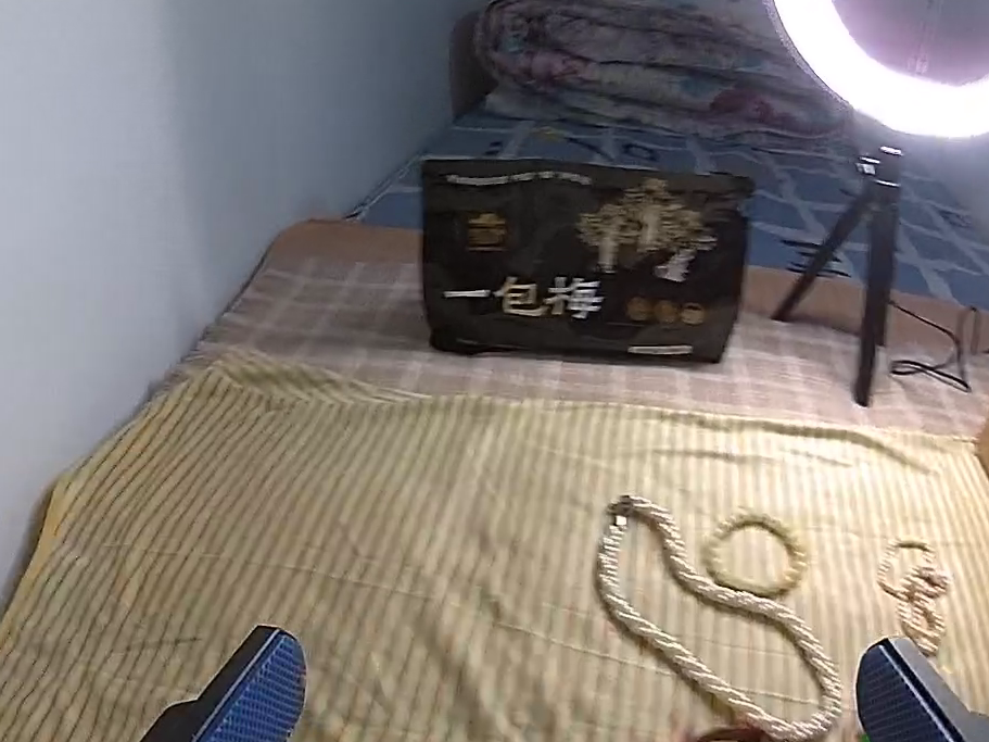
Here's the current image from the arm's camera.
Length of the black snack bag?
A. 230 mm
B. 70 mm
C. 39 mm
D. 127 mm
A
